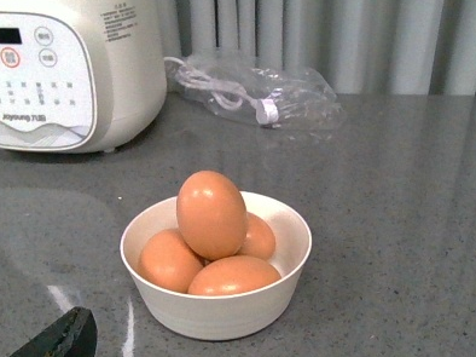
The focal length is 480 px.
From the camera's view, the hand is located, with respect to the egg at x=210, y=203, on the right.
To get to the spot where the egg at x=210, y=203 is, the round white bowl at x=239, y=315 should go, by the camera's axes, 0.7 inches to the left, 2.5 inches up and 0.3 inches forward.
